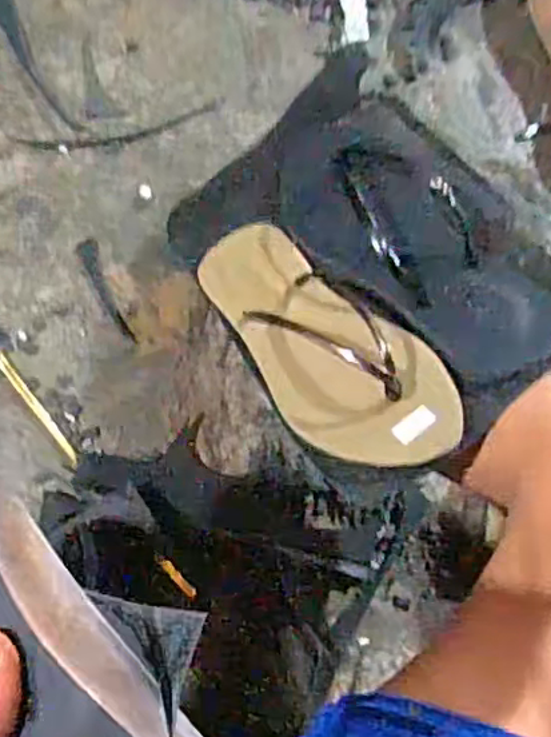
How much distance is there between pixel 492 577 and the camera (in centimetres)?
43.1

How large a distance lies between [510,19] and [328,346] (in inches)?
17.19

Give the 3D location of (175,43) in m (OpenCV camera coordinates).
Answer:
(-0.096, -0.296, 0.742)

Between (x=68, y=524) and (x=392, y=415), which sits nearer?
(x=392, y=415)

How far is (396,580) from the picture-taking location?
640 mm

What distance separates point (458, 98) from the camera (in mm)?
749

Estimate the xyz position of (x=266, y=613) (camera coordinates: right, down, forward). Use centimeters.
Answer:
(-0.8, 20.8, 61.7)

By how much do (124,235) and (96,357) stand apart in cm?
11.3

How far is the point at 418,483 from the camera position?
664 mm

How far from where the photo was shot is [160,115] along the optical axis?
0.715 metres

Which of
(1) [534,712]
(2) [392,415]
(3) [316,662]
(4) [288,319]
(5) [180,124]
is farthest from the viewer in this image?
(5) [180,124]

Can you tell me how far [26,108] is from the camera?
70.2cm

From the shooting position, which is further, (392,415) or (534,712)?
(392,415)

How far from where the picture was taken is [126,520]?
61.7 centimetres

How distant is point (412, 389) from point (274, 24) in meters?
0.442

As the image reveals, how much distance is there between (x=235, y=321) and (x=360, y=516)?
0.721 feet

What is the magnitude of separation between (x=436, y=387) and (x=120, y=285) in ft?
1.045

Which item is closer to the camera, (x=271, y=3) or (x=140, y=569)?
(x=140, y=569)

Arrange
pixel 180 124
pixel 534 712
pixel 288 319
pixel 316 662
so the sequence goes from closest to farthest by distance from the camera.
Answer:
pixel 534 712 → pixel 288 319 → pixel 316 662 → pixel 180 124

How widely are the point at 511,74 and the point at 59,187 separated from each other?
42.6 centimetres

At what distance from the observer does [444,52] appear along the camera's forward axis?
75.9 cm

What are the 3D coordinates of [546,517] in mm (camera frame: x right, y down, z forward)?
(147, 84, 423)

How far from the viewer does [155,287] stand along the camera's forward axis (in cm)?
67.7
